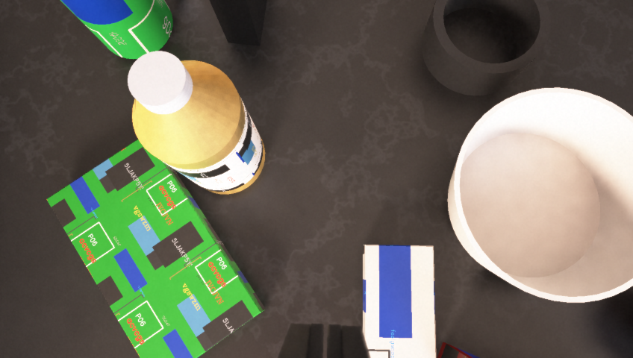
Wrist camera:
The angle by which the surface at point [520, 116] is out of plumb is 10 deg.
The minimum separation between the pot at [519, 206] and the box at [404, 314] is 22mm.
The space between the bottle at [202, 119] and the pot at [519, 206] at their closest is 146mm.
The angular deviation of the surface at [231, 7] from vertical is 0 deg.
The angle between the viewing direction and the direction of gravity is 11 deg.
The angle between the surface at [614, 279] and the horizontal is 80 deg.
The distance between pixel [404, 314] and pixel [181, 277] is 172mm.
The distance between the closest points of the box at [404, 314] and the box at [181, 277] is 78mm.
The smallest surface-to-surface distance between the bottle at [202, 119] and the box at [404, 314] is 106mm.
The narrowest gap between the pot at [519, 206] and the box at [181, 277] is 160mm.
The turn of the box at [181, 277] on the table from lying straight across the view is 55 deg.
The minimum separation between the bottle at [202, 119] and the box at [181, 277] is 9mm.
